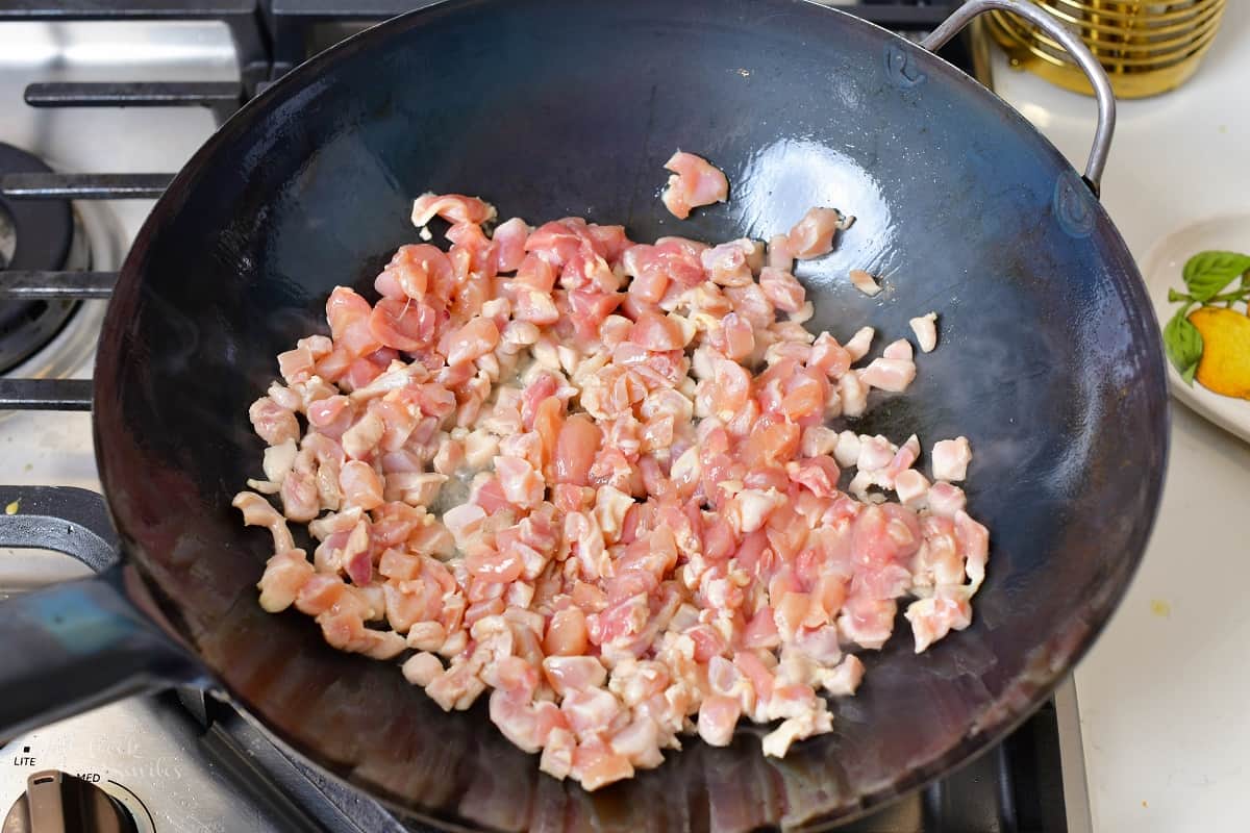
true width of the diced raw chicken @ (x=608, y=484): 9 in
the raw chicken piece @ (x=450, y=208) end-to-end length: 1 in
